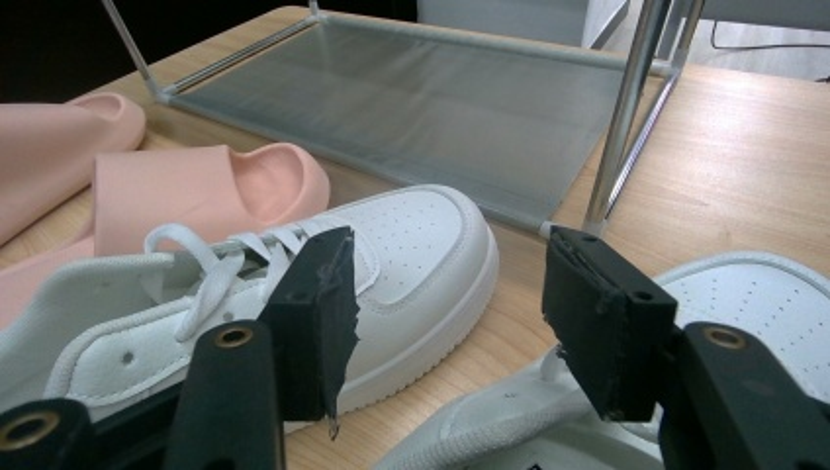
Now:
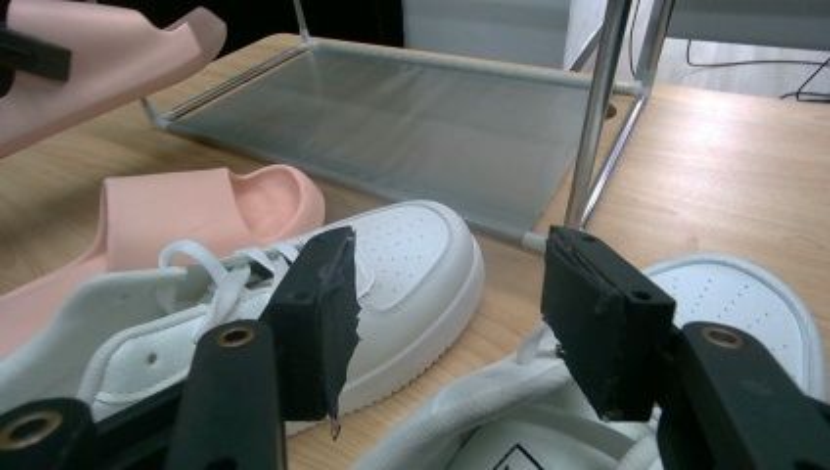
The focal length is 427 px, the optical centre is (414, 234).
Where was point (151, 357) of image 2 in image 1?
[127, 356]
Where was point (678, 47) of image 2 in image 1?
[702, 28]
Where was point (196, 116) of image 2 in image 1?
[199, 91]
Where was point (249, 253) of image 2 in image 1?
[243, 239]
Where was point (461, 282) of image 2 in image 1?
[473, 276]
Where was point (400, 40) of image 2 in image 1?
[413, 14]
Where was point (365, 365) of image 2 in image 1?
[367, 362]
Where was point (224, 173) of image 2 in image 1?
[223, 151]
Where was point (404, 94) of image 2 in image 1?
[416, 71]
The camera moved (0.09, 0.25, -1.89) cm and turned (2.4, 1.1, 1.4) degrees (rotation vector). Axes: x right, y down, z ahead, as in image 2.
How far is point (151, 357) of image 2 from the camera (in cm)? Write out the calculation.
Match in image 1: (127, 356)
Lens distortion: small
Corrected for the turn = (127, 356) rotated by (-2.4, -1.1, -1.4) degrees = (114, 385)
Shift in x = 114 - 151 = -37 px
Pixels from centre = 114 - 414 = -300 px
Depth = (focal length * move right - pixels from centre * move ahead) / shift = (427 * 0.09 - (-300) * (-1.89)) / (-37) = (38.43 - 567) / (-37) = -528.57 / (-37) = 14.3 cm
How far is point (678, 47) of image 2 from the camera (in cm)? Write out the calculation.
Match in image 1: (702, 28)
Lens distortion: small
Corrected for the turn = (702, 28) rotated by (-2.4, -1.1, -1.4) degrees = (680, 45)
Shift in x = 680 - 678 = 2 px, too small to triangulate
Depth by eye: about 197.7 cm
